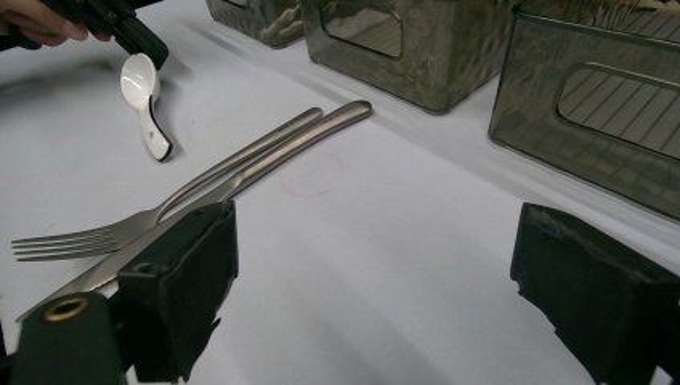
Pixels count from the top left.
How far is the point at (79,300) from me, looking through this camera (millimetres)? about 58 mm
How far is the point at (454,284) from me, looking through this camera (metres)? about 0.154 m
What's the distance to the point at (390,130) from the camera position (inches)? about 9.3 in
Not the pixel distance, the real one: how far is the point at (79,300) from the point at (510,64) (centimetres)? about 19.8 cm
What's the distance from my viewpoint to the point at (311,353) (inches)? about 5.5 in
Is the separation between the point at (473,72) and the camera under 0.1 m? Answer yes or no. no
